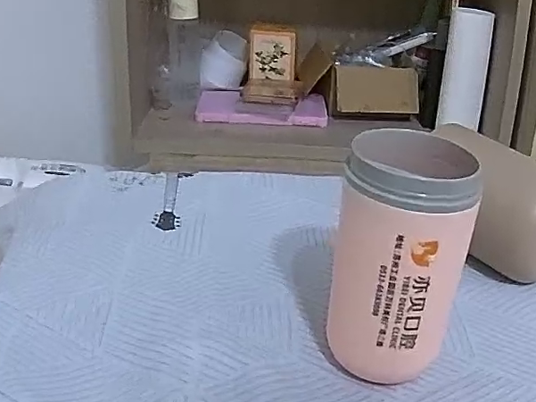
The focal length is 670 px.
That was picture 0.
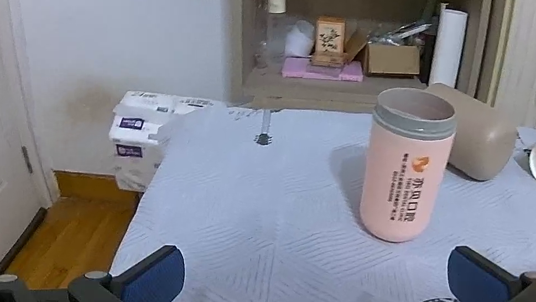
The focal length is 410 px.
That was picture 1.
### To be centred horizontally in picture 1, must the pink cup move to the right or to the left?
left

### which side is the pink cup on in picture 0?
right

